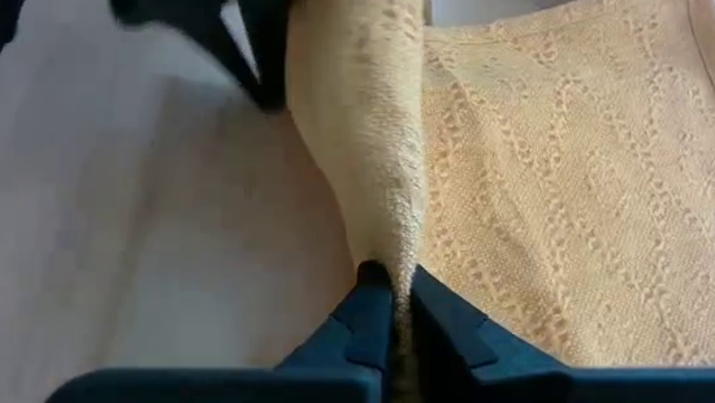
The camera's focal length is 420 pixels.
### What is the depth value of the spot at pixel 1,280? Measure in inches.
Roughly 5.8 inches from the viewpoint.

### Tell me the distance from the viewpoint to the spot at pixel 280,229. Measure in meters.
I'd estimate 0.174 meters.

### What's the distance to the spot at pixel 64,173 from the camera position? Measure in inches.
Roughly 6.5 inches.

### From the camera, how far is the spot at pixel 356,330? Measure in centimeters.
Approximately 6.8 centimeters.

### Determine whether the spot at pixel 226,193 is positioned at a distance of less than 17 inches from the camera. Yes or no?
yes

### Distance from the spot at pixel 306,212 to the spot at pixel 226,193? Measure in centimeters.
About 3.4 centimeters, straight-line.

